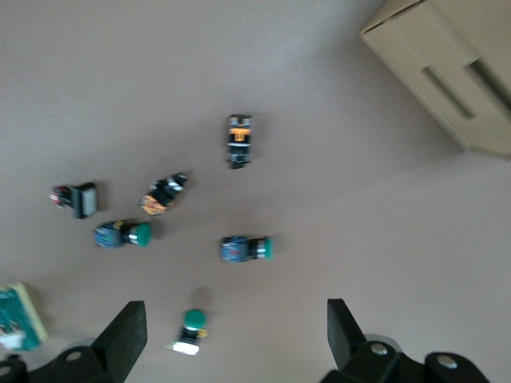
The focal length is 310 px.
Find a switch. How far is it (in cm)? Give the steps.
Position in the image: (18, 315)
Edges: (23, 286), (23, 351)
Apparent size = 351 - 286 = 65 px
Real size: about 11.4 cm
Distance from the camera = focal length * real size / apparent size = 310 * 11.4 / 65 = 54.4 cm
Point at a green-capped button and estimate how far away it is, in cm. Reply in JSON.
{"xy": [192, 325], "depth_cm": 52.6}
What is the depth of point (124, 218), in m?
0.499
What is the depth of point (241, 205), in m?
0.492
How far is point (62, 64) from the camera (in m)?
0.427
